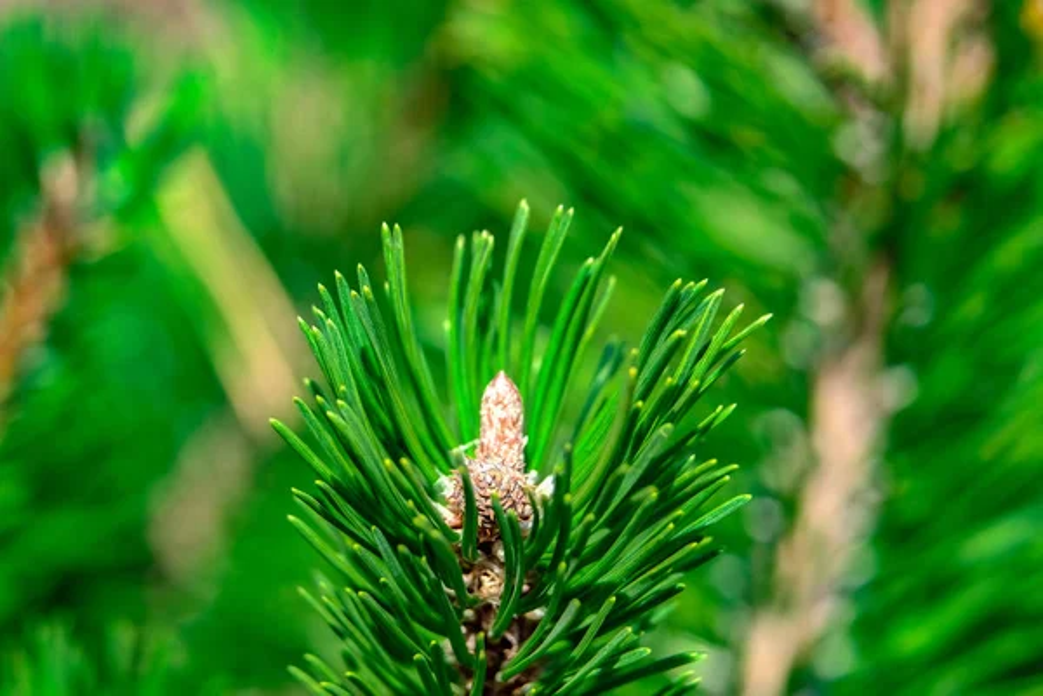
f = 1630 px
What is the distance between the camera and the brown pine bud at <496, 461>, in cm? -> approx. 23.3 centimetres
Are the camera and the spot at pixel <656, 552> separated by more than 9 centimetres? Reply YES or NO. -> YES
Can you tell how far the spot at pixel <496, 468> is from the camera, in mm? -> approx. 233 millimetres
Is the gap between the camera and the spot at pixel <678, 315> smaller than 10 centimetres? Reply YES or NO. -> NO
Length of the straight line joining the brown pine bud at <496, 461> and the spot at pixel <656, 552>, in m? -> approx. 0.027 metres
